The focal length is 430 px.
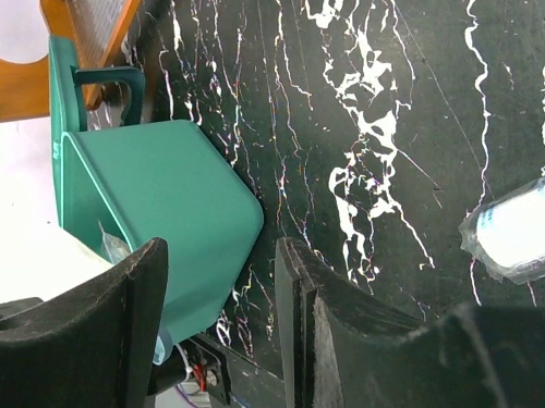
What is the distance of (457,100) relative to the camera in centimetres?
22.6

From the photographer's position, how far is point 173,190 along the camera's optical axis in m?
0.340

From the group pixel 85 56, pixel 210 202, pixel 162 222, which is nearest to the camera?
pixel 162 222

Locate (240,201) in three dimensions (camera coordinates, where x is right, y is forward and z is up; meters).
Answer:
(-0.027, 0.361, 0.002)

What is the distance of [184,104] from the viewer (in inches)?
16.91

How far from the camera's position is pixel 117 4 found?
464 millimetres

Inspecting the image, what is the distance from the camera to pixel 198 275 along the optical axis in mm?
349

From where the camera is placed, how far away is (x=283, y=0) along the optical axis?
0.973ft

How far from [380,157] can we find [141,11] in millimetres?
330

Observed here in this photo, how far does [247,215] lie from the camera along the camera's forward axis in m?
0.360

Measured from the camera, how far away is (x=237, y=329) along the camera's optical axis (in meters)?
0.463

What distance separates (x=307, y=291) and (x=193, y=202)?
0.845 ft

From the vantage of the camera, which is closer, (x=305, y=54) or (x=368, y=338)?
(x=368, y=338)

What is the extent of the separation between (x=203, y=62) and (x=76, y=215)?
8.18 inches

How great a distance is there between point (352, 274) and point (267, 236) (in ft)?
0.307

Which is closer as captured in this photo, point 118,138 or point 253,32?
point 253,32

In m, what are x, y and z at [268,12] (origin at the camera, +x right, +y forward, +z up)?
(-0.003, 0.310, 0.140)

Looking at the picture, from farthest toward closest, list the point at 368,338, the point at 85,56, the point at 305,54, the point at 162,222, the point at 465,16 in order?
the point at 85,56, the point at 162,222, the point at 305,54, the point at 465,16, the point at 368,338

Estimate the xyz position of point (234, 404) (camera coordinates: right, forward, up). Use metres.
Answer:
(-0.046, 0.514, -0.241)

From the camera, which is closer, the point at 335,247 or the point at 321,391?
the point at 321,391

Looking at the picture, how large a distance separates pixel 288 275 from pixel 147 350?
0.146 feet

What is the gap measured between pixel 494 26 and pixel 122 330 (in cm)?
20.8

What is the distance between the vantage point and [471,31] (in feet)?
0.694
